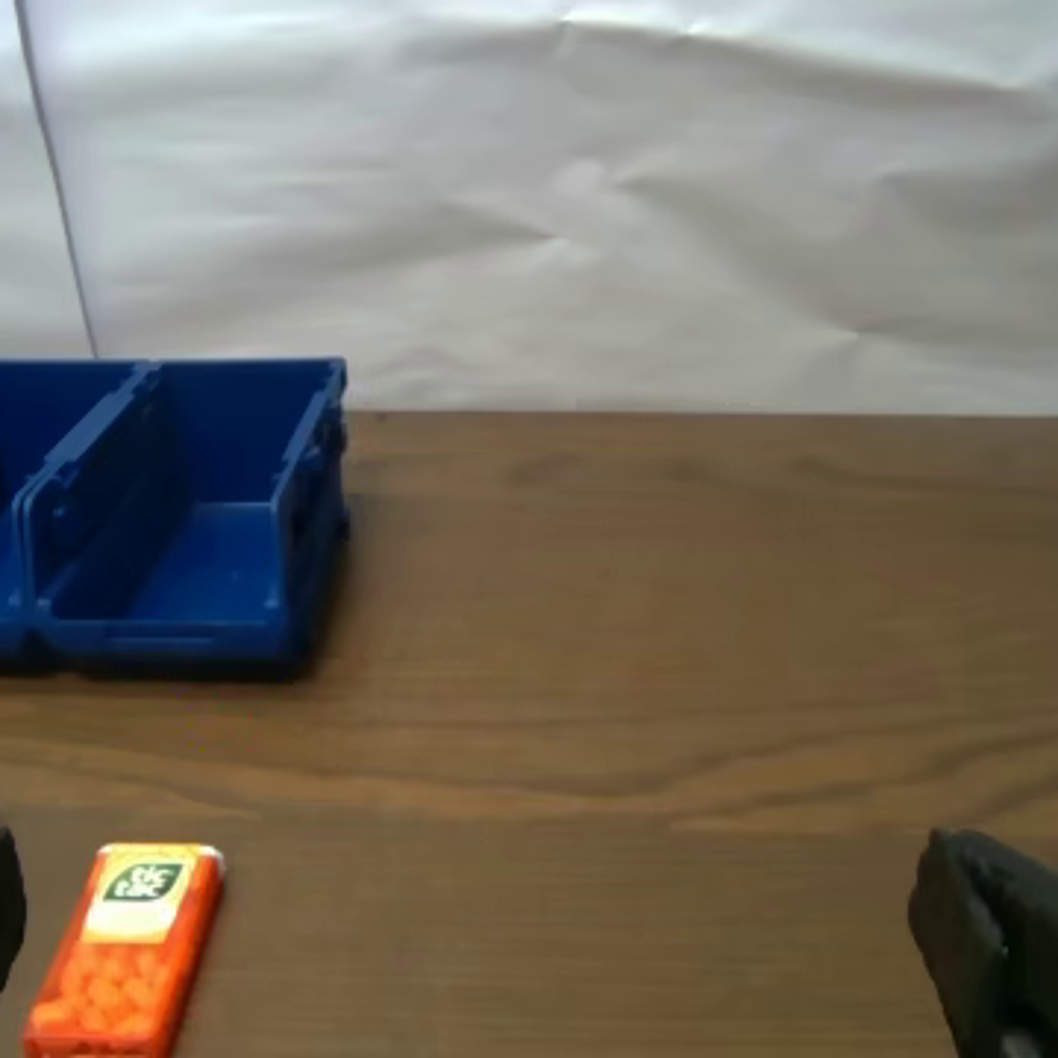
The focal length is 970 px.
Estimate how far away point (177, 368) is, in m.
0.47
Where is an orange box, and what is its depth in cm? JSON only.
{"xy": [113, 997], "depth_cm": 24.9}
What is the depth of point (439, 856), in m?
0.31
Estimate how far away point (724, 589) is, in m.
0.43
